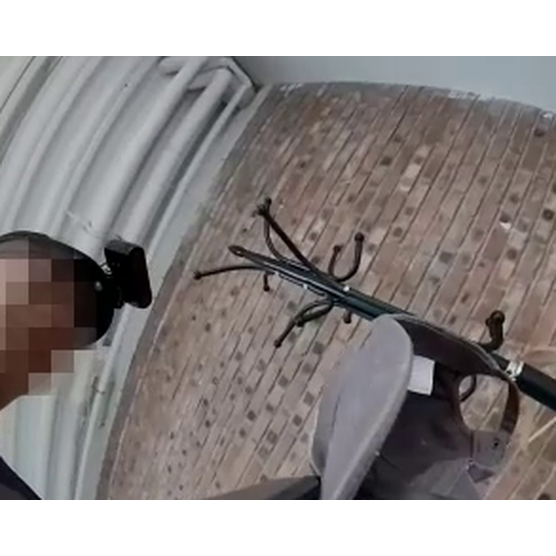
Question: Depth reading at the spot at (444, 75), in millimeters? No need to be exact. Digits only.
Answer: 953

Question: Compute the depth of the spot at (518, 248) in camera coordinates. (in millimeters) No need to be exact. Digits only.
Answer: 674

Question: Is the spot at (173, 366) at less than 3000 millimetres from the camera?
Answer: Yep

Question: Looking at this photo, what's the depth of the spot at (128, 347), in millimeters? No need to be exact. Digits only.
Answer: 1587

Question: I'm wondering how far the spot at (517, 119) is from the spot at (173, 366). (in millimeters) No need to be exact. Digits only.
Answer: 1808

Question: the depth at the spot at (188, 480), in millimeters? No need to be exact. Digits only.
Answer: 1113

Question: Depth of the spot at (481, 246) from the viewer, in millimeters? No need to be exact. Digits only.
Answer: 743

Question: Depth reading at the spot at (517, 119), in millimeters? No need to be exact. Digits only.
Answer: 790

